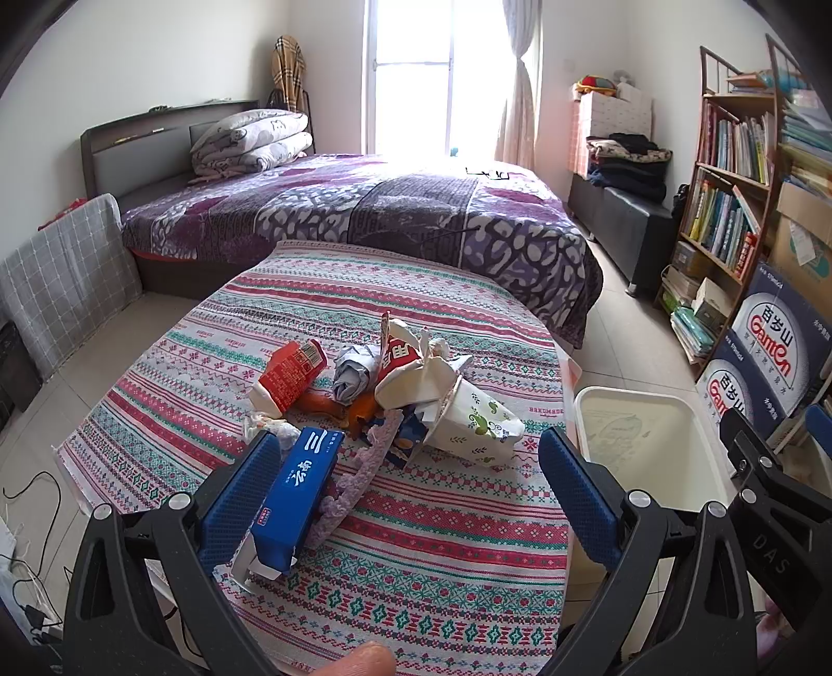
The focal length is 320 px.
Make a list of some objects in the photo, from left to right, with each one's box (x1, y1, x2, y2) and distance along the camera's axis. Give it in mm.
purple patterned bed: [123, 155, 602, 348], 632 mm
folded quilt: [192, 113, 308, 163], 1309 mm
folded quilt: [194, 132, 312, 178], 1496 mm
red white food carton: [249, 339, 327, 418], 324 mm
blue cardboard box: [251, 427, 344, 574], 177 mm
crumpled grey paper: [333, 345, 381, 406], 318 mm
white paper cup: [424, 376, 525, 466], 267 mm
black leather bench: [568, 174, 678, 295], 1028 mm
white plastic bin: [576, 387, 729, 512], 383 mm
folded quilt: [587, 139, 672, 163], 1326 mm

